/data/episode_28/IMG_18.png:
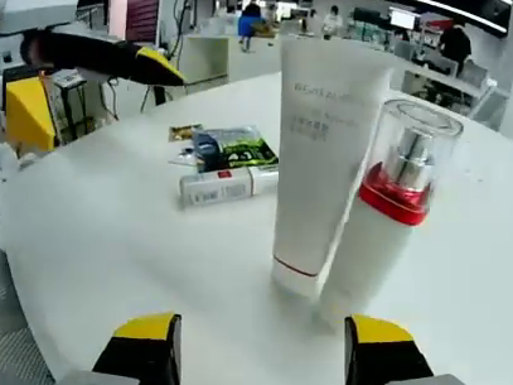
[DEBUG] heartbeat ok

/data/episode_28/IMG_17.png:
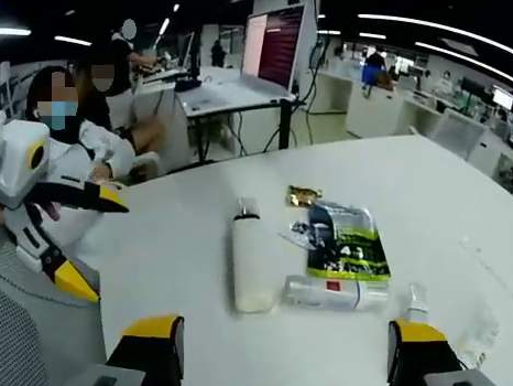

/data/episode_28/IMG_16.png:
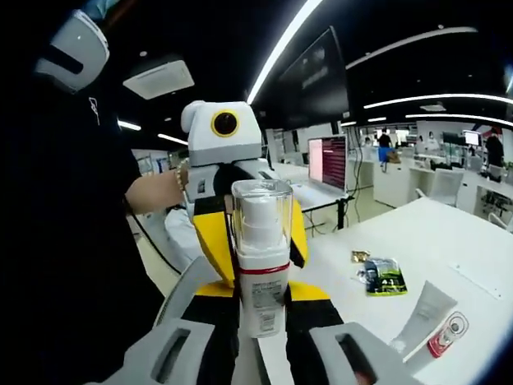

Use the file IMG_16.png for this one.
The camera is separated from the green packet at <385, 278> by 33 centimetres.
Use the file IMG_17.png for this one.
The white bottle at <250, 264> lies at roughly 24 centimetres from the camera.
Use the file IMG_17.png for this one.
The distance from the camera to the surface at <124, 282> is 26 centimetres.
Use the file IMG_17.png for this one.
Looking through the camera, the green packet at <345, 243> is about 31 centimetres away.
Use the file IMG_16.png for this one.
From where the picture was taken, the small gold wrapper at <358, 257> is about 45 centimetres away.
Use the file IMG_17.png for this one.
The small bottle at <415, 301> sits 20 centimetres from the camera.
